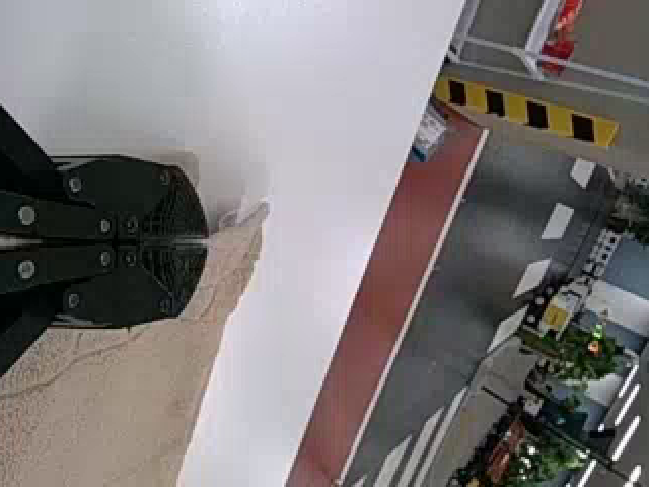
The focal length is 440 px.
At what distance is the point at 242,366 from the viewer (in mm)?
399

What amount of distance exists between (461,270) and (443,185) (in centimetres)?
129.1

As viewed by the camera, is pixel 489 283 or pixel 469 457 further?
pixel 469 457

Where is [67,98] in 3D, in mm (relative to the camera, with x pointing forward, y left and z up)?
(213, 120, 68)

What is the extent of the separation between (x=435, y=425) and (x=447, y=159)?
426.7 cm

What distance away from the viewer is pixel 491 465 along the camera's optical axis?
33.584ft

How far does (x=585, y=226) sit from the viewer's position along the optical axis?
30.575 feet

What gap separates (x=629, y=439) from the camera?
837.3cm

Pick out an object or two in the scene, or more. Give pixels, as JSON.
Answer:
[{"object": "towel", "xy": [108, 404]}]

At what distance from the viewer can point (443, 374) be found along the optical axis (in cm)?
474.5

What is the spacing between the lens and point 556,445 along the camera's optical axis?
11.715 m

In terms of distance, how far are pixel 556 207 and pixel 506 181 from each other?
116.05 inches

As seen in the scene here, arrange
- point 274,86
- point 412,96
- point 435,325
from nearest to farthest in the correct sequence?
point 274,86
point 412,96
point 435,325

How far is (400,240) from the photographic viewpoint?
8.111 ft

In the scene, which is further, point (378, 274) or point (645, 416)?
point (645, 416)

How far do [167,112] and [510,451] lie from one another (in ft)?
44.777

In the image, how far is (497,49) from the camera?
5.901 feet

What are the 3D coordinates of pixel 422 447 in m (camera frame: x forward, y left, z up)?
(5.503, -1.258, -2.597)
